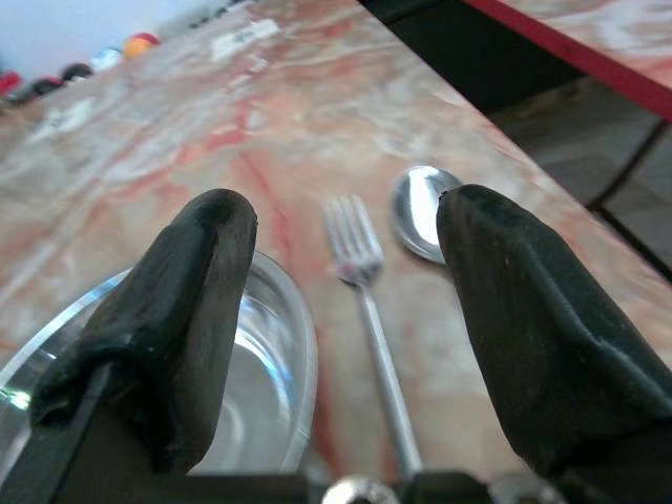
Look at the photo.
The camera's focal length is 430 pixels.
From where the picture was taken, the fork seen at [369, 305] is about 173 mm away.
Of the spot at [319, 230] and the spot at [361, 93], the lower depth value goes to the spot at [319, 230].
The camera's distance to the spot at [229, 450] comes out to 145 mm.
